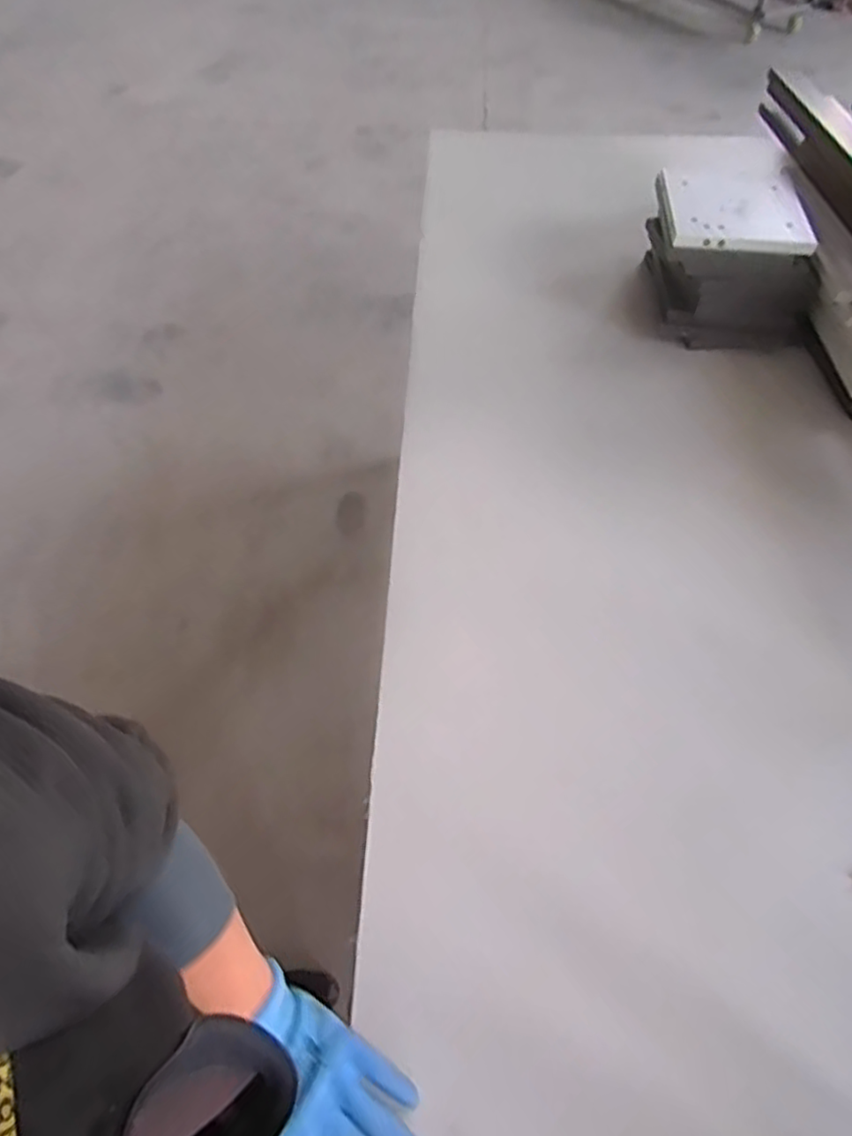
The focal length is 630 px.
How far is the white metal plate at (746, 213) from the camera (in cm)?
103.8
